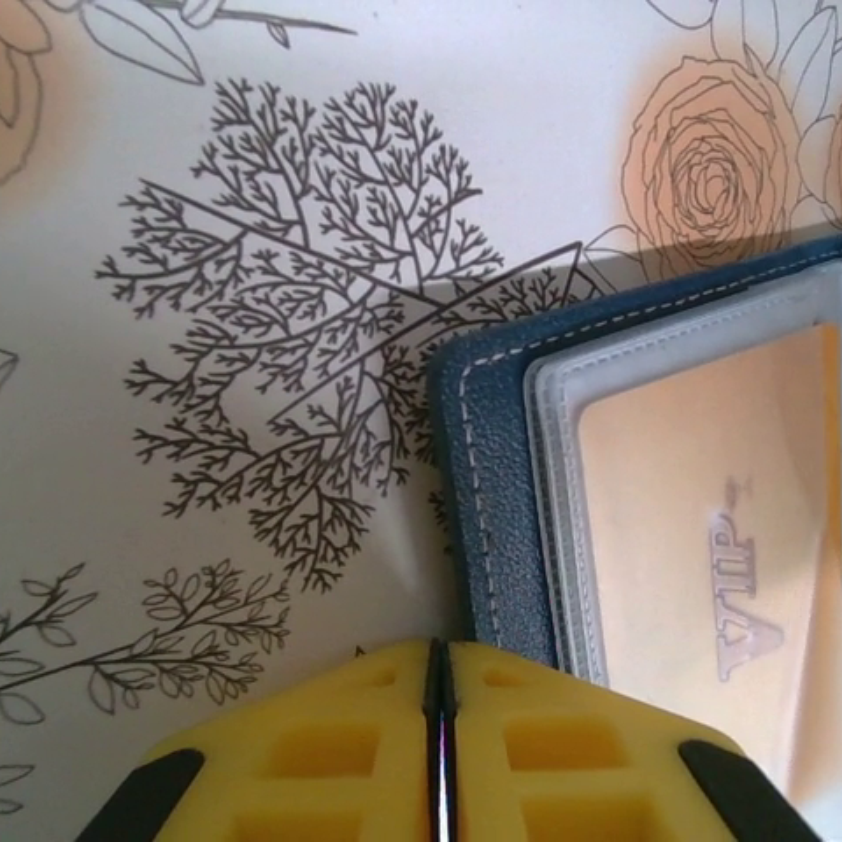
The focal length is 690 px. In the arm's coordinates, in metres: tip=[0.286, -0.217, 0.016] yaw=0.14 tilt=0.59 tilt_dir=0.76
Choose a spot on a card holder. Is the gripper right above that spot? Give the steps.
Card holder: at (490, 474)
Going straight down, the gripper lands at: (434, 666)
Gap right in the picture ≈ 0.002 m
Gap up in the picture ≈ 0.029 m
Picture right, in the arm's axes = (cos(yaw), sin(yaw)) = (cos(0.14), sin(0.14)) = (0.990, 0.140)
Picture up, in the arm's axes = (-sin(yaw), cos(yaw)) = (-0.140, 0.990)
Move = gap right · picture right + gap up · picture up = 0.002 · (0.990, 0.140) + 0.029 · (-0.140, 0.990) = (-0.002, 0.029) m
Goal = tip + move = (0.286, -0.217) + (-0.002, 0.029) = (0.284, -0.188) m
Length of the move = √((-0.002)² + 0.029²) = 0.029 m
Lined up (within 0.02 m)? 0.029 ≥ 0.02, so no
